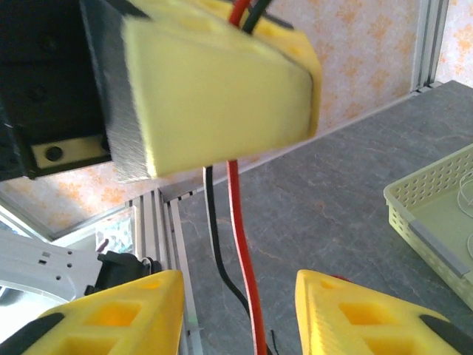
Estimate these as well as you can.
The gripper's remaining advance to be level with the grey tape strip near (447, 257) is 18.5 centimetres.
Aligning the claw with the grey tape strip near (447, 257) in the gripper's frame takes 23.8 centimetres right and 15.5 centimetres down.
